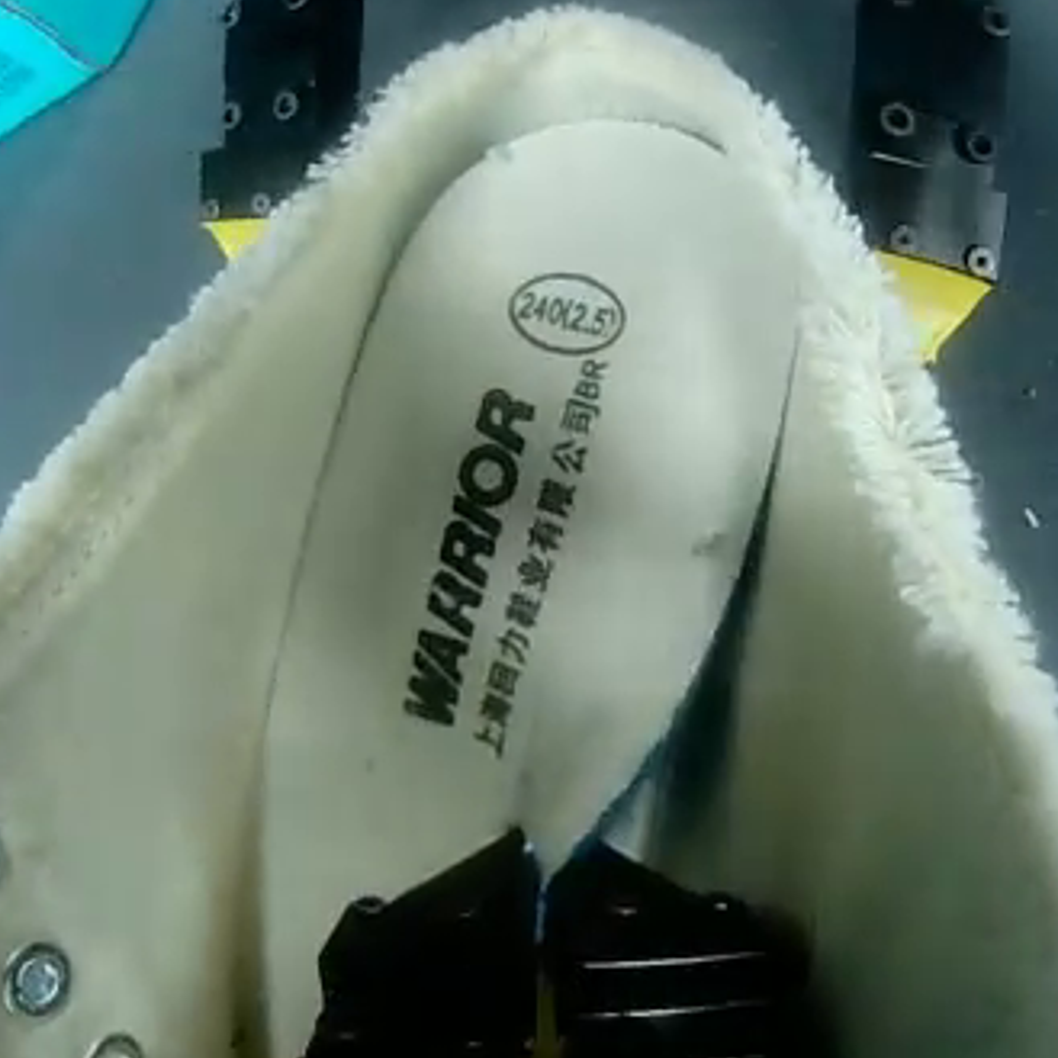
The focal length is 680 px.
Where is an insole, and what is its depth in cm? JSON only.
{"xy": [545, 474], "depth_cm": 9.4}
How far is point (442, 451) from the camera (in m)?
0.10
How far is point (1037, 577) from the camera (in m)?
0.10
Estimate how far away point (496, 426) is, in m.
0.09
